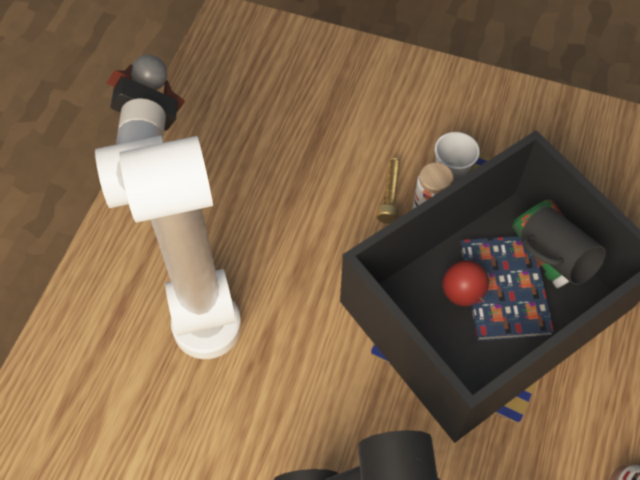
what is distance of the ball at pixel x=150, y=71 to the camera
(Unit: feet) Roughly is fine. Return JSON.
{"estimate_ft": 4}
Compare the depth of the point at x=481, y=260 and the point at x=401, y=334; which is closer to the camera? Return JSON.
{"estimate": "point at x=401, y=334"}
Work out how far the book at pixel x=508, y=290 is from the camera's viewpoint. (Unit: feet) Roughly is fine. Return JSON.
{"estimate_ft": 5}
Find the depth of the bolt at pixel x=388, y=206. (Unit: feet) Roughly is fine. Return JSON.
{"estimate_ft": 5}
what depth is the cup at pixel x=457, y=153 at
(Unit: feet) Roughly is fine. Return JSON.
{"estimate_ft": 5}
